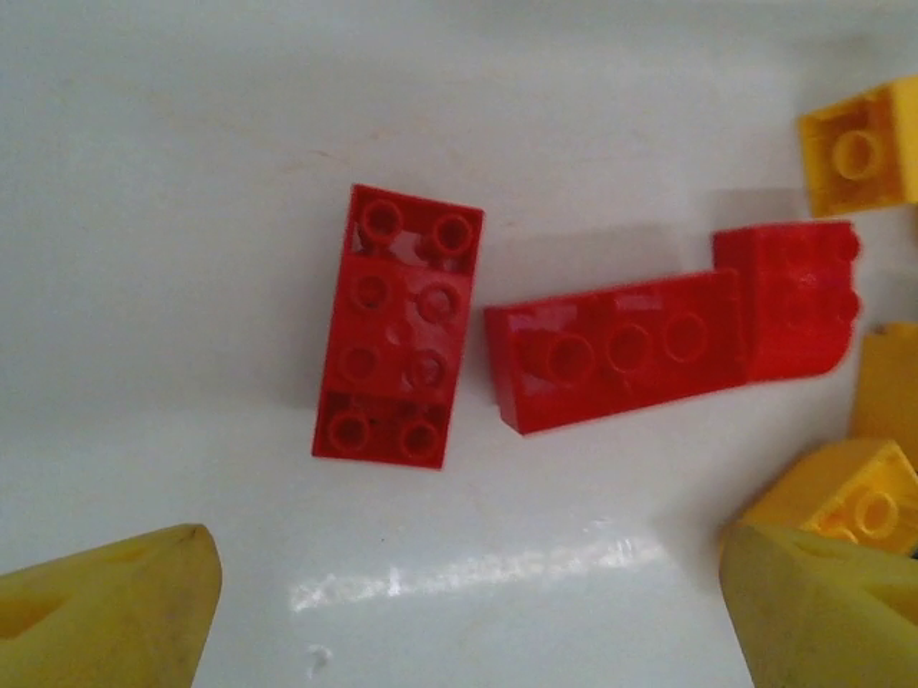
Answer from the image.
Suppose the red eight-stud brick at (398, 327) and the red oblong brick at (623, 349) swapped positions. From the camera's view, which side of the red oblong brick at (623, 349) would the red eight-stud brick at (398, 327) sit on, left or right?
A) right
B) left
A
If a plate must go to the right of both the red eight-stud brick at (398, 327) and the red oblong brick at (623, 349) in the image, which one must it go beside, the red eight-stud brick at (398, 327) or the red oblong brick at (623, 349)?
A) the red eight-stud brick
B) the red oblong brick
B
